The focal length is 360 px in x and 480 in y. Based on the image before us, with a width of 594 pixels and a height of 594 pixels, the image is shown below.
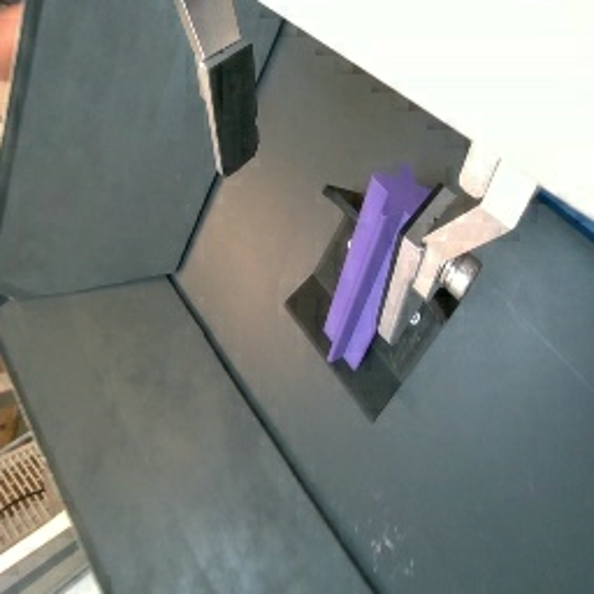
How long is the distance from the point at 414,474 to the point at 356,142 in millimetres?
246

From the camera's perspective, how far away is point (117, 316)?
18.64 inches

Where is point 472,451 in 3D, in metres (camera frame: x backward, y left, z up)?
(-0.318, -0.161, -0.103)

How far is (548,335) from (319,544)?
267 mm

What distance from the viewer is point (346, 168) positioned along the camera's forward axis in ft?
1.166

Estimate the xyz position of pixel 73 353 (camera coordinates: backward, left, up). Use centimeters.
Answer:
(-45.5, 27.5, -5.4)

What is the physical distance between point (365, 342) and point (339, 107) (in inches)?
6.89

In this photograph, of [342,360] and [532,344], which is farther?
[342,360]

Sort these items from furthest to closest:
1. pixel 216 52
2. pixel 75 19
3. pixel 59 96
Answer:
1. pixel 59 96
2. pixel 75 19
3. pixel 216 52

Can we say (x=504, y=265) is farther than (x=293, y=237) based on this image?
No

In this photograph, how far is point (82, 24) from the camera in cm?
35.7

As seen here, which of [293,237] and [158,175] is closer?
[293,237]

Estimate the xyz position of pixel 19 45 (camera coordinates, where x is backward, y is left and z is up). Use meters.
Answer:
(-0.376, 0.283, 0.198)

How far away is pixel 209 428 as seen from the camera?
425mm

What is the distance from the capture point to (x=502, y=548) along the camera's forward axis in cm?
31.2

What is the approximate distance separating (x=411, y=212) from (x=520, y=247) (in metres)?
0.132

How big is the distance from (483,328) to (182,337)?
0.342 m

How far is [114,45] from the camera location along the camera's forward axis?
14.44 inches

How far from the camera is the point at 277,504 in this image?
39.7 centimetres

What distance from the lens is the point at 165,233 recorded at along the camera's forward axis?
0.460 metres

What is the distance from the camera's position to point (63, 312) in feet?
1.559

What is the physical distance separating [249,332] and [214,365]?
2.26 inches

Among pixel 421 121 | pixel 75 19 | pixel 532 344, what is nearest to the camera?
pixel 532 344
